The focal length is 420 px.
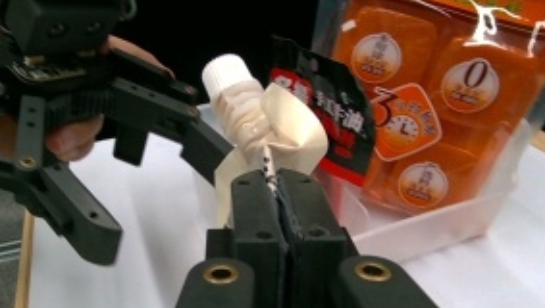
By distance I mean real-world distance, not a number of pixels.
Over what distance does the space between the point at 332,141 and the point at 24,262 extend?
0.252 metres

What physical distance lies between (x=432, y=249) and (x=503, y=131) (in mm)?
99

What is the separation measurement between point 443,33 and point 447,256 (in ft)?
0.538

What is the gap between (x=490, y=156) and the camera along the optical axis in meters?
0.324

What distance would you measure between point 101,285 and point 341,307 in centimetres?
26.6

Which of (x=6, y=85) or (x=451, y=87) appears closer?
(x=6, y=85)

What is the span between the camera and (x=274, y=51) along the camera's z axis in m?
0.301

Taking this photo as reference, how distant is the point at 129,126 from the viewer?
0.748 ft

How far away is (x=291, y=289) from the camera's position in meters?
0.081

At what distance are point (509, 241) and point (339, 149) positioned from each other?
18.3cm

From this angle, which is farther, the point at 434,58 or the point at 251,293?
the point at 434,58

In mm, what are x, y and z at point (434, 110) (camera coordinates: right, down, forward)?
(118, -31, 321)

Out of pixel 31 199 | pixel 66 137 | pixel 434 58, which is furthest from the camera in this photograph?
pixel 434 58

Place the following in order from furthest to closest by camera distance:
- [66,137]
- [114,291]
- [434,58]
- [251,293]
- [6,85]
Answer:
1. [434,58]
2. [114,291]
3. [66,137]
4. [6,85]
5. [251,293]

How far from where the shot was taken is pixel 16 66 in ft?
0.617

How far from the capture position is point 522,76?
29.9 cm

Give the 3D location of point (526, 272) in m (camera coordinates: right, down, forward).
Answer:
(0.184, 0.087, 0.317)

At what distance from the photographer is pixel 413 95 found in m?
0.323

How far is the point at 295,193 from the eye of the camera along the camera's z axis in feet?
0.317

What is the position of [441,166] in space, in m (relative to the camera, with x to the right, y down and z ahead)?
(0.128, 0.010, 0.330)

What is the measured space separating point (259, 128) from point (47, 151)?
9.0 centimetres

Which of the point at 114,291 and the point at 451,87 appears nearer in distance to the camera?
the point at 114,291

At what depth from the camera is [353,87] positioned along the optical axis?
24.4 centimetres
